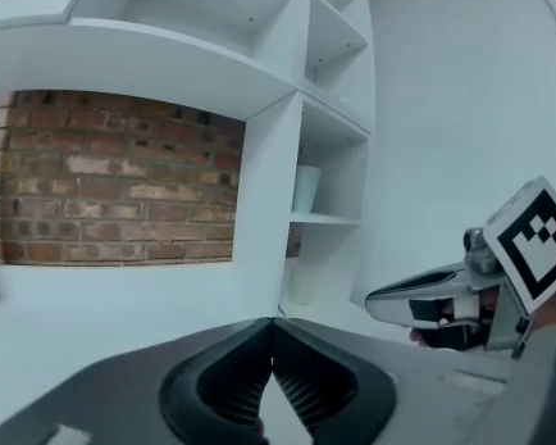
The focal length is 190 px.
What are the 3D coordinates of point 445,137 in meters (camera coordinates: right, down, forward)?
(0.661, -0.338, 0.594)

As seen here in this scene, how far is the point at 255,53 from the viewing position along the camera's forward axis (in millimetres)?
454

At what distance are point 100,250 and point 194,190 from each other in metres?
0.32

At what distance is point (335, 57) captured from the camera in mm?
559

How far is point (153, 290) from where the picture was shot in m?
0.44

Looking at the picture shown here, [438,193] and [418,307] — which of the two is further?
[438,193]

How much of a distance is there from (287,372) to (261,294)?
1.131 feet

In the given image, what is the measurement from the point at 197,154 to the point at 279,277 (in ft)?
1.42

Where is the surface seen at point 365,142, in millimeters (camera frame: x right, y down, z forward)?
(253, -231, 511)

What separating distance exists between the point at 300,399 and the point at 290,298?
0.45 metres

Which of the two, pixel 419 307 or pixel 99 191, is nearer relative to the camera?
pixel 419 307

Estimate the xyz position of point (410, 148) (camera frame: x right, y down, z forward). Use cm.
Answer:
(56.5, -31.9, 70.7)

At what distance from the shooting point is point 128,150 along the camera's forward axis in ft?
1.41

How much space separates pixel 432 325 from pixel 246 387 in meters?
0.15

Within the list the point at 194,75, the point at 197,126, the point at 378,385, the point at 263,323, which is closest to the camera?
the point at 378,385

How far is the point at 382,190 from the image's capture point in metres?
0.81

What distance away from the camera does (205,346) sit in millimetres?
71

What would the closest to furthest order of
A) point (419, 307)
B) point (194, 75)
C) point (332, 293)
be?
point (419, 307)
point (194, 75)
point (332, 293)

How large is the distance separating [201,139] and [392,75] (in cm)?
93.2

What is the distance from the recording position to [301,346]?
0.08 meters

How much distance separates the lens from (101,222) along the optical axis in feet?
1.36

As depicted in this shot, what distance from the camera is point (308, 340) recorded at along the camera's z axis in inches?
3.07

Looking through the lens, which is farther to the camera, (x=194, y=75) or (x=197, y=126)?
(x=197, y=126)
